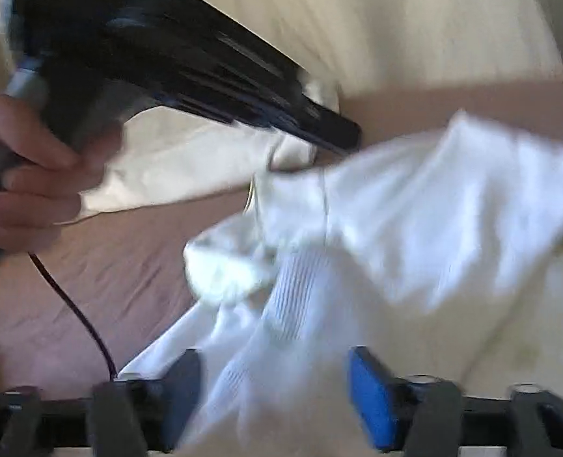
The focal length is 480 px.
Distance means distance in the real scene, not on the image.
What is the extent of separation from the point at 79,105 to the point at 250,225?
314mm

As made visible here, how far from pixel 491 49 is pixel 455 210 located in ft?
2.020

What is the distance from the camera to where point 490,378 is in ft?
0.958

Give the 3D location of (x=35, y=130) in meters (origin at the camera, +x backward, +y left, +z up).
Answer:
(-0.184, 0.103, 0.042)

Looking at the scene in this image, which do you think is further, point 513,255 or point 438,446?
point 513,255

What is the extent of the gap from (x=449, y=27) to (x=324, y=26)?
25.4cm

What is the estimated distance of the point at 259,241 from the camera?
0.475 meters

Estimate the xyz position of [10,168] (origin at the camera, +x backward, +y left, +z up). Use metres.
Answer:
(-0.191, 0.120, 0.028)

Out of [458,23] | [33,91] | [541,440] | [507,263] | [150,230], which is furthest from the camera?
[458,23]

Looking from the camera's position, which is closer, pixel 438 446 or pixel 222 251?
pixel 438 446

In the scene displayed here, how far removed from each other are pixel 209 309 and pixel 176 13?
0.955ft

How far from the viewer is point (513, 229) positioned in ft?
1.308

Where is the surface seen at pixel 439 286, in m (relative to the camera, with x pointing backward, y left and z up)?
(-0.369, -0.125, -0.045)

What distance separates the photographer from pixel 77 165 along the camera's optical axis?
204 mm

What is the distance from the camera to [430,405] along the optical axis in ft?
0.277

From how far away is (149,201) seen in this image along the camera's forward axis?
63.6 centimetres

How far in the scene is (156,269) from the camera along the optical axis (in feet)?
1.691

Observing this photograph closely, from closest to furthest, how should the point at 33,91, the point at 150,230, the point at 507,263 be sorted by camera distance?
the point at 33,91 → the point at 507,263 → the point at 150,230

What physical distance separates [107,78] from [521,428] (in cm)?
20.1

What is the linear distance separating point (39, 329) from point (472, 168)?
498 millimetres

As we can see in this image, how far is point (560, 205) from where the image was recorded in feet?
1.342

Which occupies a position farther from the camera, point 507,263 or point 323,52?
point 323,52

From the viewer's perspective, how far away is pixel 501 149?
0.506 meters
